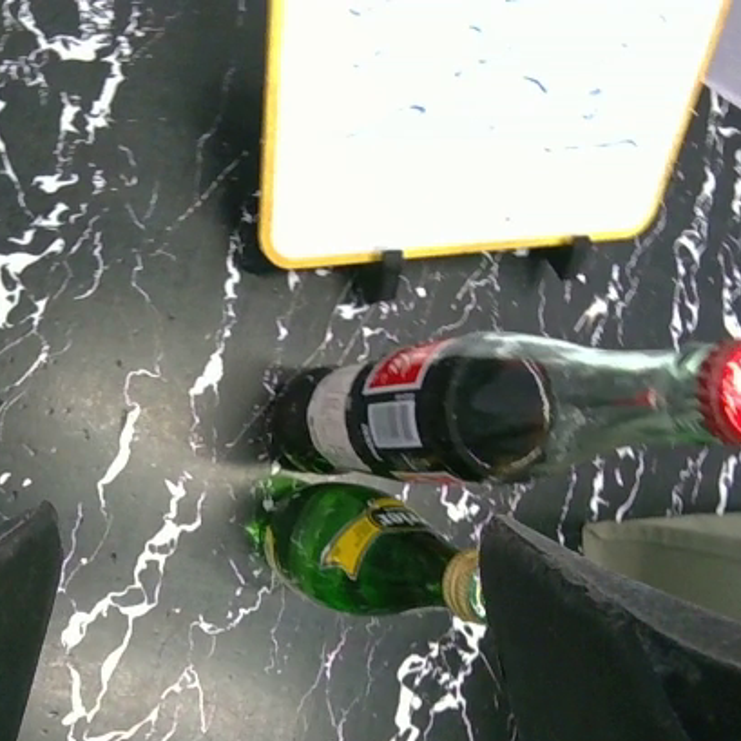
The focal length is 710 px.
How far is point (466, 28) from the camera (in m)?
0.369
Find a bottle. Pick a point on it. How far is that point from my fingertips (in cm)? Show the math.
Where the fingertips would meet: at (266, 530), depth: about 14.9 cm
Bottle: at (482, 406), depth: about 25.0 cm
Ahead = object depth - fingertip depth = 25.0 - 14.9 = 10.1 cm
Right of the fingertips: about 7.5 cm
Down from the fingertips: about -3.1 cm
Total distance = sqrt(ahead^2 + right^2 + down^2) = sqrt(10.1^2 + 7.5^2 + (-3.1)^2) = 13.0 cm
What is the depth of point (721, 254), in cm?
56.0
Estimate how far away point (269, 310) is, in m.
0.429
